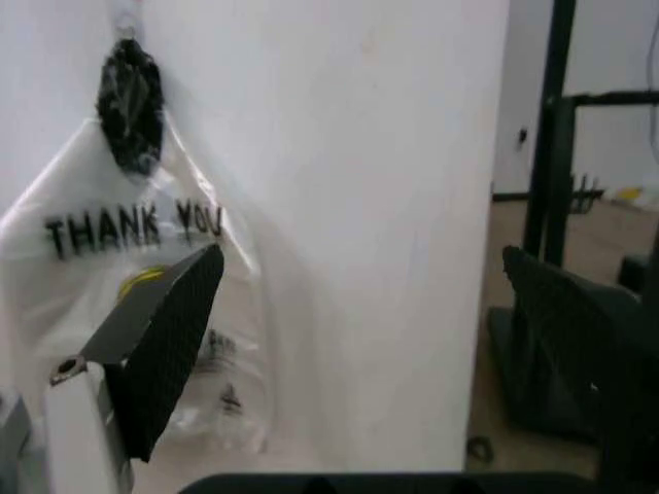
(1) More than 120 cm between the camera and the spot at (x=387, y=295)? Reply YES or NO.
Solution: NO
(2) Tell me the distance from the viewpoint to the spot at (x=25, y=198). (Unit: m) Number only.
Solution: 0.398
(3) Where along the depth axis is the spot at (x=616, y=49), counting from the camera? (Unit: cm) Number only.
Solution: 214.4
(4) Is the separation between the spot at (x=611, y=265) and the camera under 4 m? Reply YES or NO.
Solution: YES
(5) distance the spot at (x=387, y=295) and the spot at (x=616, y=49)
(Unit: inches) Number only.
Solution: 103.5
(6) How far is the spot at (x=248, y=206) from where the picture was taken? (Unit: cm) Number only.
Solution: 48.6
